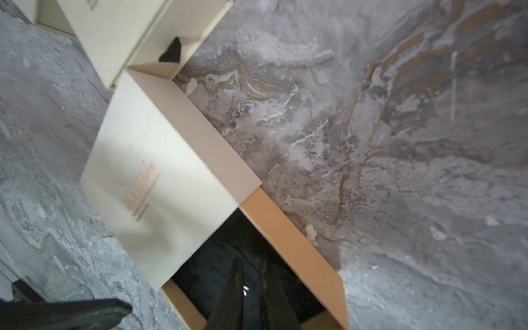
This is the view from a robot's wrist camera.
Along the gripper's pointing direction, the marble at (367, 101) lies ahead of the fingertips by 0.032 metres.
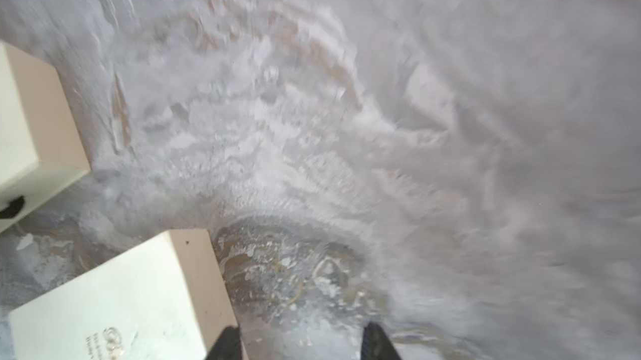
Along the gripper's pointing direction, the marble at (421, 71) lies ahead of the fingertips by 0.118 metres.
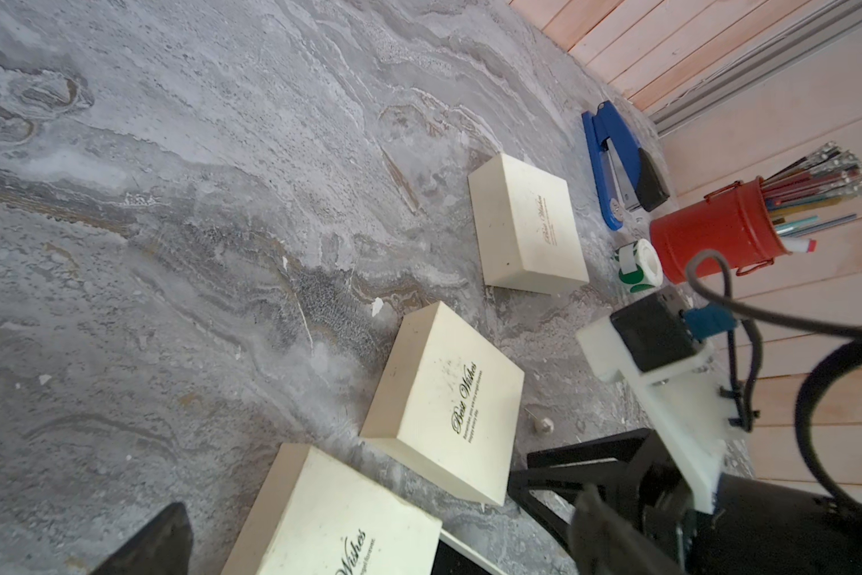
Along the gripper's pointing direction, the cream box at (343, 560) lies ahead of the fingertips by 0.030 metres.
